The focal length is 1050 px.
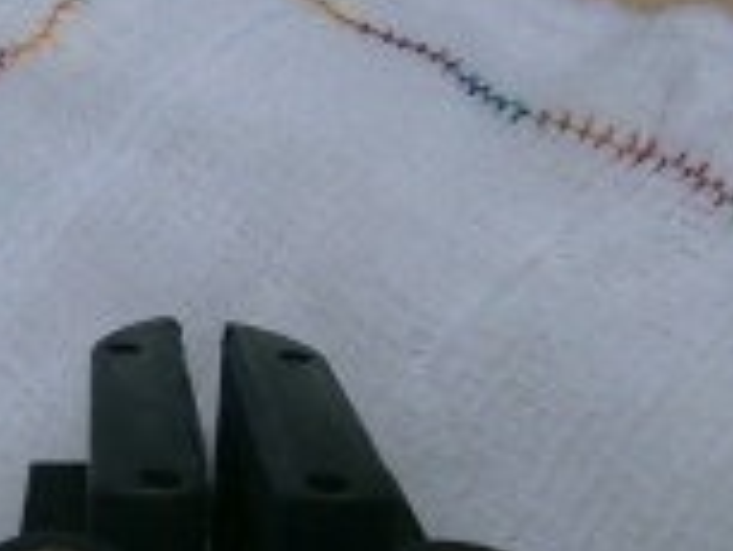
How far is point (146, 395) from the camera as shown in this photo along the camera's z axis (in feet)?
0.279

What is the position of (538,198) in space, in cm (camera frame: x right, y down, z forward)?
(2.1, -0.9, 14.6)

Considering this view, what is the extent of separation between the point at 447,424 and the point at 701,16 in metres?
0.081

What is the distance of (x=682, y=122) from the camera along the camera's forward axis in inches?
6.13

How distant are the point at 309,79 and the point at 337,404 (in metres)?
0.076

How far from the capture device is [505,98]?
0.156 m

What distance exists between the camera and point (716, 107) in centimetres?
15.8

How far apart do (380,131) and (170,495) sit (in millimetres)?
85

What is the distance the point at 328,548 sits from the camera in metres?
0.073

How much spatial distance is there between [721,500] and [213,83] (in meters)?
0.082

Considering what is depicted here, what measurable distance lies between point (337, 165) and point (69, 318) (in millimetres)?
48

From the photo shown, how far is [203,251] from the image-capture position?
0.119 metres

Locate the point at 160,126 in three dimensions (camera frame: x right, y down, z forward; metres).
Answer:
(-0.028, -0.020, 0.140)

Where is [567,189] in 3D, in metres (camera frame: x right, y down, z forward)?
(0.025, -0.011, 0.147)

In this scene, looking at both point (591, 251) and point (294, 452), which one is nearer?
point (294, 452)

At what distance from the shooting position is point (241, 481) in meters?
0.084

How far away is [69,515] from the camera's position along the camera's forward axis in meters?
0.081

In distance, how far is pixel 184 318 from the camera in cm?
11.2
